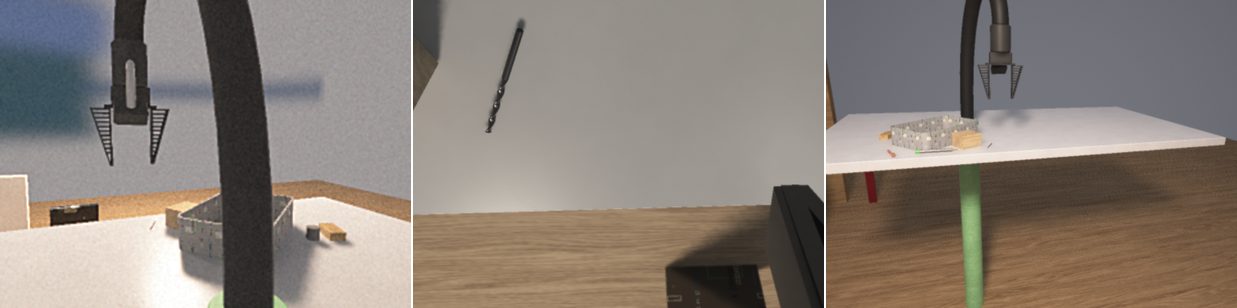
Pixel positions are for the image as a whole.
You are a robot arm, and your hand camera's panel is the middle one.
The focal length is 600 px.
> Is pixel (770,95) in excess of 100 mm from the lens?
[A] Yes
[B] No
[A]
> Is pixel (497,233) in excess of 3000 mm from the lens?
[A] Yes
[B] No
[B]
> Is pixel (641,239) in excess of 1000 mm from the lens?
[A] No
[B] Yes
[B]
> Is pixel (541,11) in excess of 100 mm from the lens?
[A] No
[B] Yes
[B]
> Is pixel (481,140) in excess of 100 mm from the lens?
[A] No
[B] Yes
[B]
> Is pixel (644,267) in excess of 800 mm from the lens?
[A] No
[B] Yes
[B]
